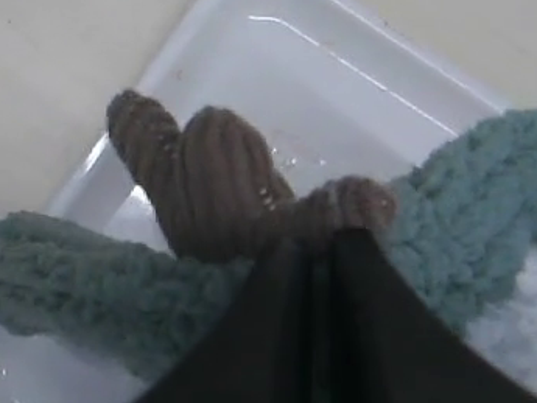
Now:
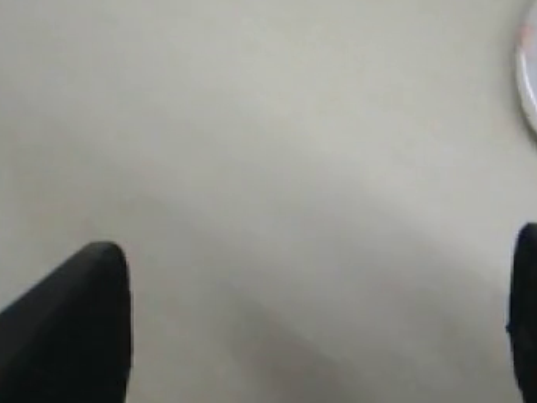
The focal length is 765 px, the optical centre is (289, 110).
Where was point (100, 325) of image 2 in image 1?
on the gripper
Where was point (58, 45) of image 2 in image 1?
out of view
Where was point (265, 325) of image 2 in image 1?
out of view
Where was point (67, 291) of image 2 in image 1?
on the gripper
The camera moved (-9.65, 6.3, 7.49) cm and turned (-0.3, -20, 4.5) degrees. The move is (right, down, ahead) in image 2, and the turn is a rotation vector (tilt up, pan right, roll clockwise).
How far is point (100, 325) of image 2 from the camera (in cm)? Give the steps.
In image 1: it moves with the camera, so can't triangulate
Depth by eye ~ 10.4 cm
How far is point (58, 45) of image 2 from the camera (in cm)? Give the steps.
In image 1: out of view, so can't triangulate
Depth by eye ~ 23.5 cm
